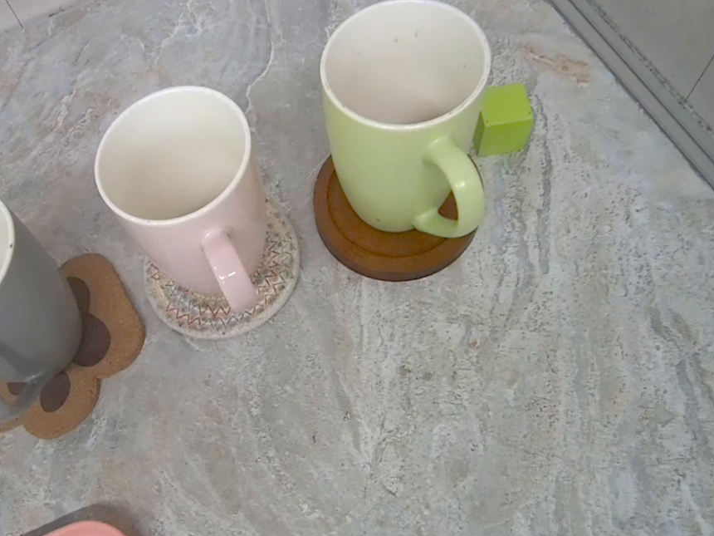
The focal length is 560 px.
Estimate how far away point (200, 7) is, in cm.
49.0
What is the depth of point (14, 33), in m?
0.52
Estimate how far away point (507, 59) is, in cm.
41.1
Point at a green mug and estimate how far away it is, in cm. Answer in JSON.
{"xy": [407, 59], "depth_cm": 31.6}
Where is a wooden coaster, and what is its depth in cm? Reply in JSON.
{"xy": [374, 253], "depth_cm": 35.4}
